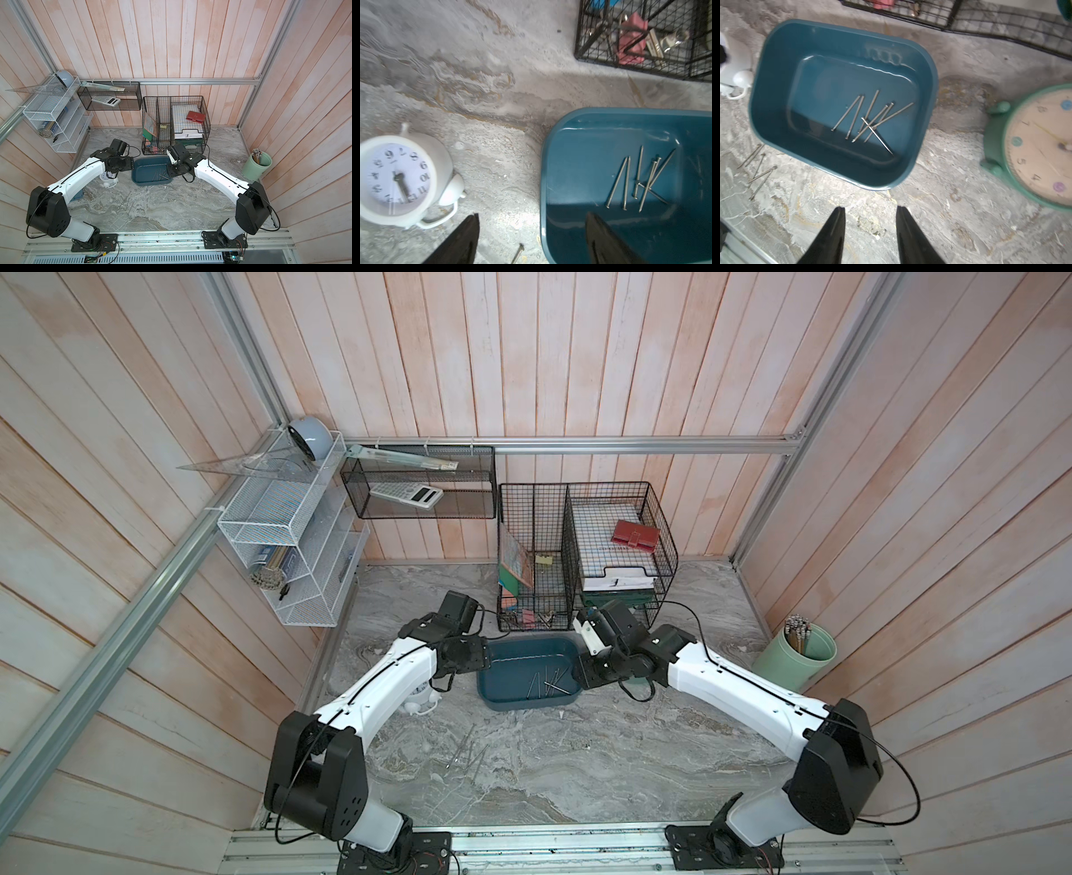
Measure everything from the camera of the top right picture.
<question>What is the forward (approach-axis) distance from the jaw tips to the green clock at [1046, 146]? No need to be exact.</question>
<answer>8 cm</answer>
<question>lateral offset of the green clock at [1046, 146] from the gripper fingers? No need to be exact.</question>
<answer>right by 19 cm</answer>
